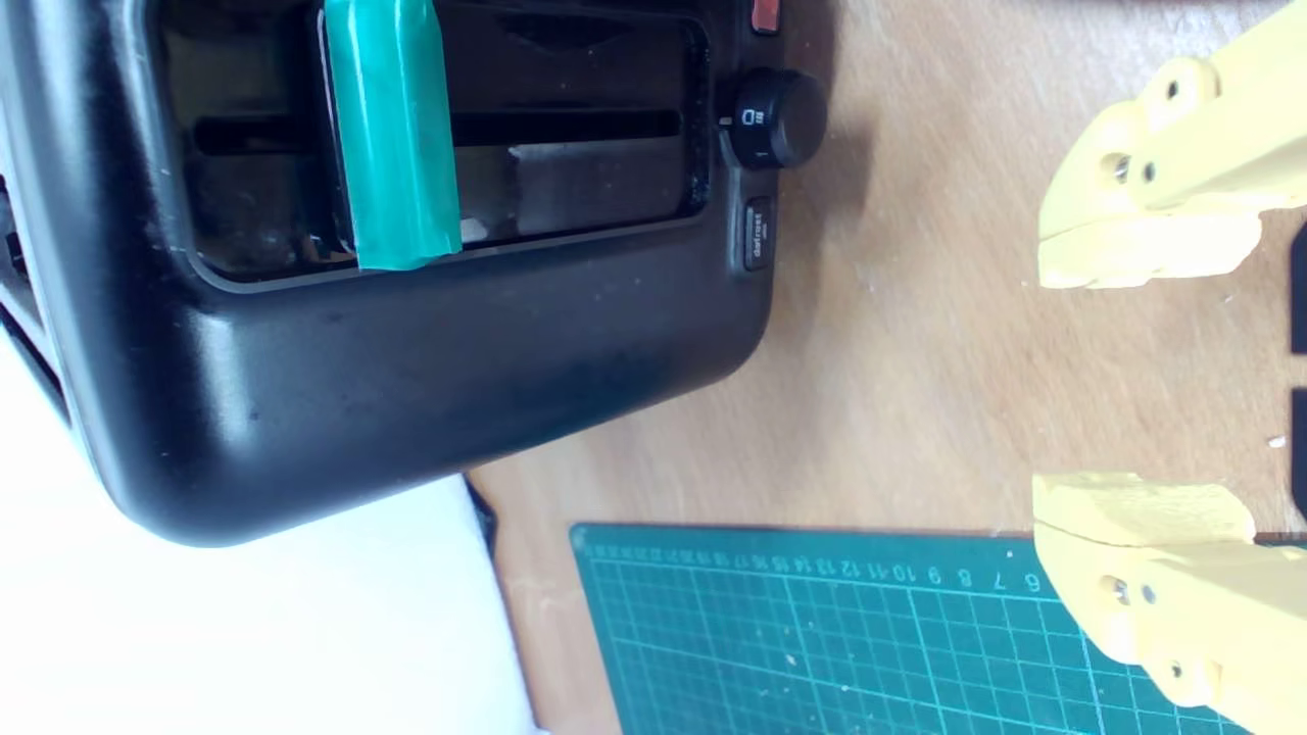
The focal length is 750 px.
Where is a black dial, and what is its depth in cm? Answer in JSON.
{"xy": [776, 116], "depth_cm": 26.8}
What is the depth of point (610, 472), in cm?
50.4
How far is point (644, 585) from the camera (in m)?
0.50
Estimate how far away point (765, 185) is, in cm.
30.1
